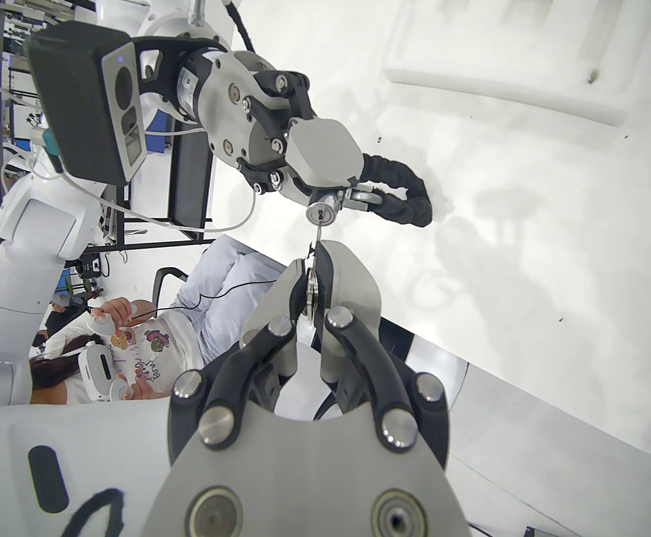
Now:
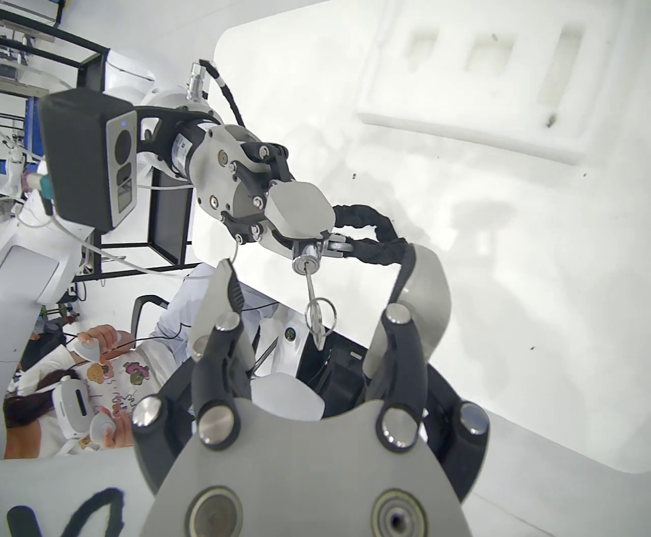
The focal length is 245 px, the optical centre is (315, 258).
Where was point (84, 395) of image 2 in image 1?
[108, 360]
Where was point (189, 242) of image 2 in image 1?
[208, 219]
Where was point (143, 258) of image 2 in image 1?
[164, 233]
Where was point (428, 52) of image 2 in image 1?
[463, 4]
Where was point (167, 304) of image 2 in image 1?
[186, 277]
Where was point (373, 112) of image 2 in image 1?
[402, 69]
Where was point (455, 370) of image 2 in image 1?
[477, 342]
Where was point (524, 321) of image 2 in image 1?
[554, 292]
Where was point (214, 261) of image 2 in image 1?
[233, 232]
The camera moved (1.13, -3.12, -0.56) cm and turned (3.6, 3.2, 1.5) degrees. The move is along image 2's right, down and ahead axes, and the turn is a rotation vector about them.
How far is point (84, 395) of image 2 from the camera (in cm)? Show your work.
Same point in image 1: (108, 360)
Lens distortion: too large to triangulate
Depth by eye ≈ 62.0 cm
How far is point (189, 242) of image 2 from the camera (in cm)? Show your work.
Same point in image 1: (208, 219)
Lens distortion: small
Without the rotation = (208, 219) rotated by (-3.6, -3.2, -1.5) degrees = (191, 237)
Shift in y = 237 - 242 = -5 px, too small to triangulate
Depth by eye ≈ 138.1 cm
